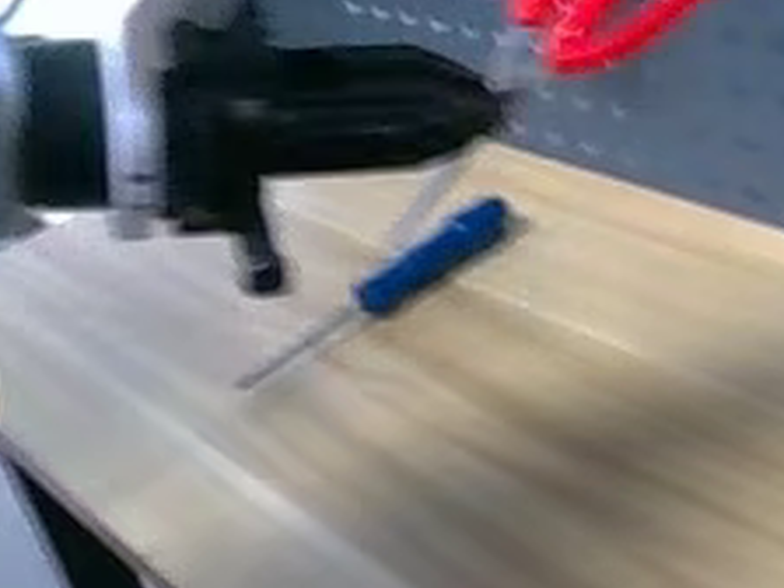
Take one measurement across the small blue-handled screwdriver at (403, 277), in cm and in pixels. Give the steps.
Real size: about 14.8 cm
Edge pixels: (239, 385), (508, 209)
Size in pixels = sqrt((508 - 239)^2 + (385 - 209)^2) = 321 px
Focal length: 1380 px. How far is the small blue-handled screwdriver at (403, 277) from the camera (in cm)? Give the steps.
Distance = focal length * real size / size in pixels = 1380 * 14.8 / 321 = 63.6 cm
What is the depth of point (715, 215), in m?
0.608
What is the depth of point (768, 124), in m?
0.553
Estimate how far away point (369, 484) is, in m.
0.518
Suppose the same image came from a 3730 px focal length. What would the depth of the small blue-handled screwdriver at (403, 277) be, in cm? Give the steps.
Distance = focal length * real size / size in pixels = 3730 * 14.8 / 321 = 172.0 cm
